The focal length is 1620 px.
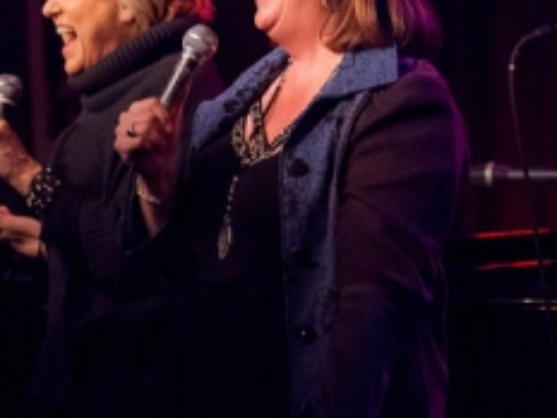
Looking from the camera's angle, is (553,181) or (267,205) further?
(553,181)

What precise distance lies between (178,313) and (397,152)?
44 centimetres

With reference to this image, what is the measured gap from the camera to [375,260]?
92.4 inches

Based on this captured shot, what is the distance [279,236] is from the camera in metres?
2.47

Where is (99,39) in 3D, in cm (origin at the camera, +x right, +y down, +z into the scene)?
(-36, -34, 329)

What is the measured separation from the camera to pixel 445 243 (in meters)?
2.49

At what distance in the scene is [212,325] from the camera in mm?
2489

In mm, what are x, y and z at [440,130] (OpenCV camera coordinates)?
(247, -119, 2461)

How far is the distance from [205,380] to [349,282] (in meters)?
0.30

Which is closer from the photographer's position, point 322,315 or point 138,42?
point 322,315

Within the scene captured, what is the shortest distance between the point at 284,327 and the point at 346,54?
0.45 m

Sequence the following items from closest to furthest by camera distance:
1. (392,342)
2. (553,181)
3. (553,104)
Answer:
(392,342) → (553,181) → (553,104)

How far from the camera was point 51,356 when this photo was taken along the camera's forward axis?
295 cm

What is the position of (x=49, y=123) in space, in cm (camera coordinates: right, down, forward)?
(-97, -36, 689)

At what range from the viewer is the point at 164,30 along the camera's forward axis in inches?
126

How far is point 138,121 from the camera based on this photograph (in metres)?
2.56

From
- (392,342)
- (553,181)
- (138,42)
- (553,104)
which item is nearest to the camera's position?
(392,342)

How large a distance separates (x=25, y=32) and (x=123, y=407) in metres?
4.70

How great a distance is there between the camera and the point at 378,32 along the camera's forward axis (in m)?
2.58

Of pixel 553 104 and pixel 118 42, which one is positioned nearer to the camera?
pixel 118 42

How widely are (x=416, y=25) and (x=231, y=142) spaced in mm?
356

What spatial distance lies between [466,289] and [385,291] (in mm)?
1610

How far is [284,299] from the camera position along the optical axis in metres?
2.46
